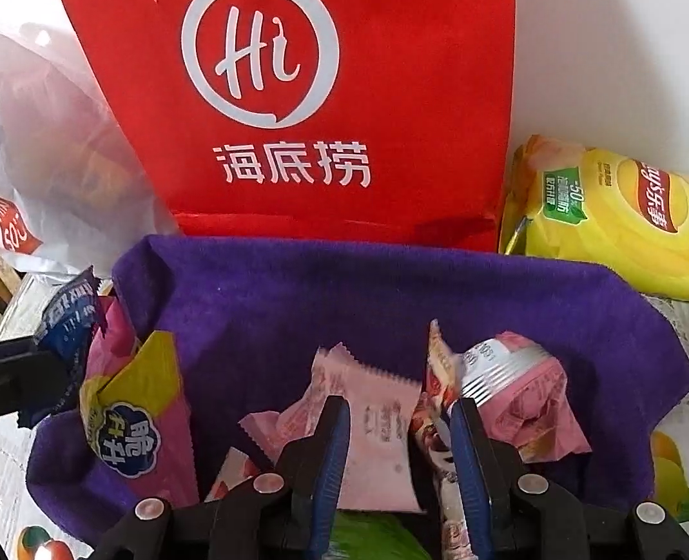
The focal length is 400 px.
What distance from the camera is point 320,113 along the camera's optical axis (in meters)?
0.175

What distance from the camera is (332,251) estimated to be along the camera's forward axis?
0.234 metres

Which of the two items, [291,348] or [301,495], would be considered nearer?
[301,495]

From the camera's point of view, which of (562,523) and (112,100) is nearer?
(562,523)

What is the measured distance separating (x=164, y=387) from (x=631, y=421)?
8.83 inches

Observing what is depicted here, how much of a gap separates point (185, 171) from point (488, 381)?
213 mm

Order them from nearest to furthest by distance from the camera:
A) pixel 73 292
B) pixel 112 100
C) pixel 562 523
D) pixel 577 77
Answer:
pixel 562 523 < pixel 73 292 < pixel 112 100 < pixel 577 77

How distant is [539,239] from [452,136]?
3.44 inches

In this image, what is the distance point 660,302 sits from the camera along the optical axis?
19.9 cm

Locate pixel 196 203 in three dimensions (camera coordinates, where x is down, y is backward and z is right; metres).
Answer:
(-0.053, -0.255, -0.102)

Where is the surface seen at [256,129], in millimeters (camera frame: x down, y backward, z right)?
(-78, -193, -47)

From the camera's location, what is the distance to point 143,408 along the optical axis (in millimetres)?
166

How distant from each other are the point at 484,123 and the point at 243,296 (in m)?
0.188

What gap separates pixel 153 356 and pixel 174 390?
0.021 m

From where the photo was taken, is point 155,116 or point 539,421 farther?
point 155,116

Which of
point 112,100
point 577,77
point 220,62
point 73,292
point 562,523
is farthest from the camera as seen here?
point 577,77

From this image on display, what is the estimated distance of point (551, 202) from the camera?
208 mm

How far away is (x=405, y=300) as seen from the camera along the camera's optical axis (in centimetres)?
23.5

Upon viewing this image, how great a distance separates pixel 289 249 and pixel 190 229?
0.290ft

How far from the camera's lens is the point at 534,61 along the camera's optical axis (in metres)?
0.228

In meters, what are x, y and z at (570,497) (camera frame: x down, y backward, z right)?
(0.046, -0.064, 0.046)

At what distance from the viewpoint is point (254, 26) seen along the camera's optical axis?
0.146 meters

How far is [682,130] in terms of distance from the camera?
21.3 cm
